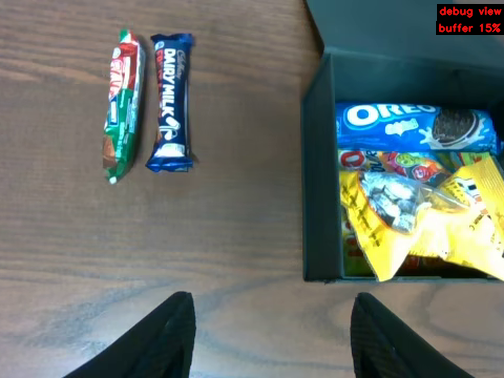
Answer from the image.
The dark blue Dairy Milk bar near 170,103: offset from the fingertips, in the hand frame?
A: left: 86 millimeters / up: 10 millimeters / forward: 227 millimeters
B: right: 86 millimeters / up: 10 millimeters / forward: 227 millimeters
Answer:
A
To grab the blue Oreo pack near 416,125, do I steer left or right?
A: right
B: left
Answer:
A
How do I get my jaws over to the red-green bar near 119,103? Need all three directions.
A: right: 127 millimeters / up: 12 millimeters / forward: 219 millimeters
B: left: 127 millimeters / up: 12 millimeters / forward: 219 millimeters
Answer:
B
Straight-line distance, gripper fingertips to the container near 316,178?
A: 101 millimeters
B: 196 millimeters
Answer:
B
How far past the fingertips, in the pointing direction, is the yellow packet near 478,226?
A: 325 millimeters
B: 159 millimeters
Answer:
B
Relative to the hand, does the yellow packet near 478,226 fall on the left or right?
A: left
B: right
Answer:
B
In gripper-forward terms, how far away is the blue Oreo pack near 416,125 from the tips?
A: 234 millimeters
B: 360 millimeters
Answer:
A
